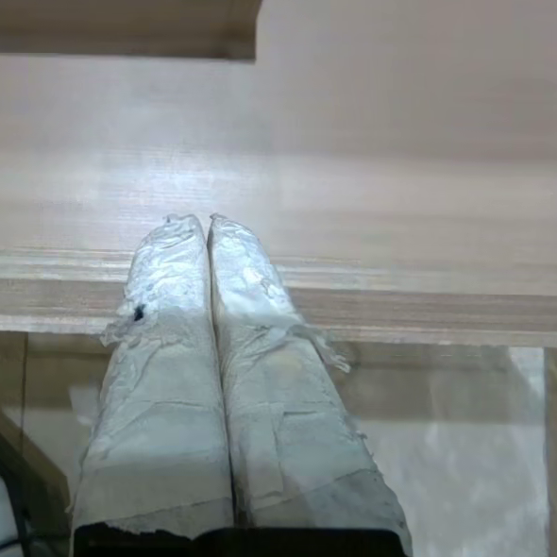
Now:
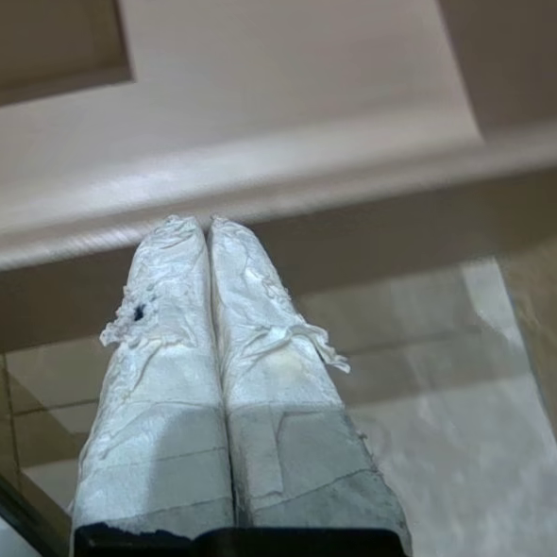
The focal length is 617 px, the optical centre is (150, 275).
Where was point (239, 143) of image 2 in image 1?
[352, 164]
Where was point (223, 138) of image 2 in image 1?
[336, 153]
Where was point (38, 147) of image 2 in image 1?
[131, 115]
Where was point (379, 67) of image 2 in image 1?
[526, 113]
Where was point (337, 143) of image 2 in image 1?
[457, 189]
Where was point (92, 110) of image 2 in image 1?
[200, 87]
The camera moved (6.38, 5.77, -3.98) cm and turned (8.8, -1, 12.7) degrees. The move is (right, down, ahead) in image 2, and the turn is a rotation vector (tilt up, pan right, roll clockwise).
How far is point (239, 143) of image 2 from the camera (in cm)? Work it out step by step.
Match in image 1: (352, 164)
Lens distortion: small
Corrected for the turn = (352, 164) rotated by (-8.8, 1, -12.7) degrees = (341, 217)
Disparity in x = 341 - 239 = 102 px
Pixels from centre = 341 - 150 = 191 px
Depth = (focal length * move right - pixels from centre * move ahead) / disparity = (617 * 6.38 - 191 * (-3.98)) / 102 = (3936.46 - (-760.18)) / 102 = 4696.64 / 102 = 46.0 cm
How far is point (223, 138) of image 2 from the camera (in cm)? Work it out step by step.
Match in image 1: (336, 153)
Lens distortion: small
Corrected for the turn = (336, 153) rotated by (-8.8, 1, -12.7) degrees = (323, 210)
Disparity in x = 323 - 223 = 100 px
Pixels from centre = 323 - 150 = 173 px
Depth = (focal length * move right - pixels from centre * move ahead) / disparity = (617 * 6.38 - 173 * (-3.98)) / 100 = (3936.46 - (-688.54)) / 100 = 4625 / 100 = 46.2 cm
